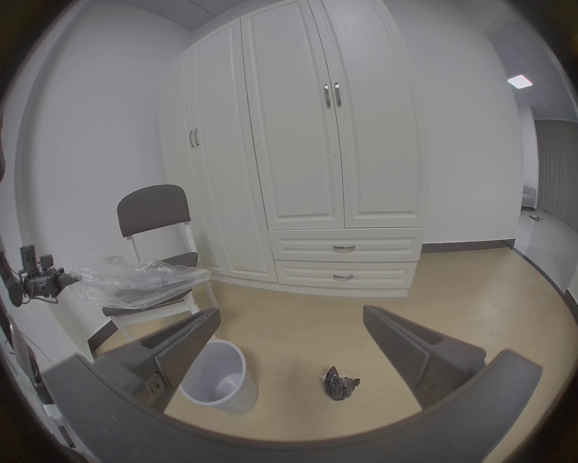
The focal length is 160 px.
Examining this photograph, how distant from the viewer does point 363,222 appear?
2.254ft

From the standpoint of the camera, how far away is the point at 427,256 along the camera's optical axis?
107.8 centimetres

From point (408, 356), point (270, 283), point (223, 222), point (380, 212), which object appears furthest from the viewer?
point (270, 283)

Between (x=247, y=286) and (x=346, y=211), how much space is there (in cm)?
86.2

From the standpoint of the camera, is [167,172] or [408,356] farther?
[167,172]

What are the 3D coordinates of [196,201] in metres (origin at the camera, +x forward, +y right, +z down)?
(0.940, -0.621, -0.205)

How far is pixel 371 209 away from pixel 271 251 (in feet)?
1.887

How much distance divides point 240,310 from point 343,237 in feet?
2.428

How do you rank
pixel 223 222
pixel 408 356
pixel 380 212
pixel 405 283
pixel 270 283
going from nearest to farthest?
pixel 408 356 → pixel 380 212 → pixel 405 283 → pixel 223 222 → pixel 270 283

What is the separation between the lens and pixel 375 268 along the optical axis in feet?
2.445

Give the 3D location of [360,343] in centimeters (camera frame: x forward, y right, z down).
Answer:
(58.0, 32.2, 50.6)

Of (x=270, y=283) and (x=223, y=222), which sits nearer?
(x=223, y=222)

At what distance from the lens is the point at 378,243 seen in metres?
0.692

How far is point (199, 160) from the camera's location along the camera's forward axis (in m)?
0.819

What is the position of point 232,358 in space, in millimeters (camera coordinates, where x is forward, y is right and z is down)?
(449, -205, 455)

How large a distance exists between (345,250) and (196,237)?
3.371ft

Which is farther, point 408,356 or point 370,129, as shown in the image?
point 370,129

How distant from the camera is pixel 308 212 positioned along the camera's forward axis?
753 mm

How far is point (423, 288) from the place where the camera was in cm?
77.7

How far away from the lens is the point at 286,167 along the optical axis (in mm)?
701

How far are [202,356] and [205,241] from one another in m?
0.790

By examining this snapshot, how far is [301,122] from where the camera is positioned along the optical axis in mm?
603

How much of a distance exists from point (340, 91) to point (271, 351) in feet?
3.882
